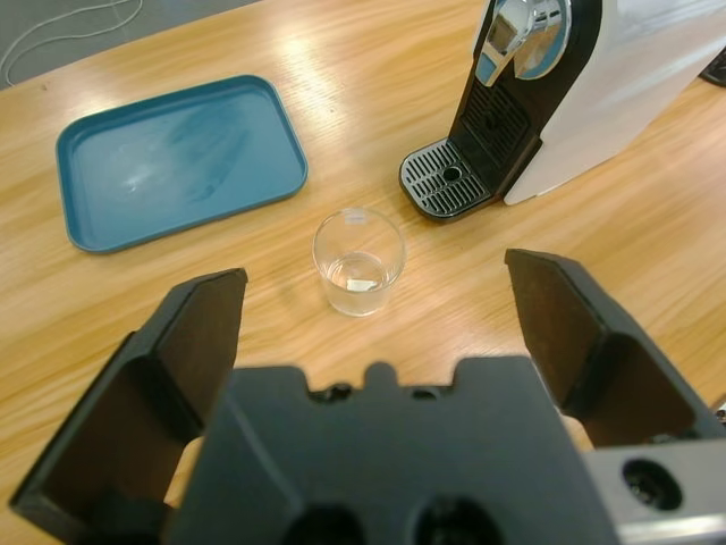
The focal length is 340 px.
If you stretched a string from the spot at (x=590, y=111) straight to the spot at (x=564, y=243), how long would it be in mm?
143 mm

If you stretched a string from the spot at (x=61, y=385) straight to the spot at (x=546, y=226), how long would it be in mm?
489 mm

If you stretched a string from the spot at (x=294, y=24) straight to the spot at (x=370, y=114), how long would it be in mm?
173 mm

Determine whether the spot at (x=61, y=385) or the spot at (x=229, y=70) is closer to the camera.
the spot at (x=61, y=385)

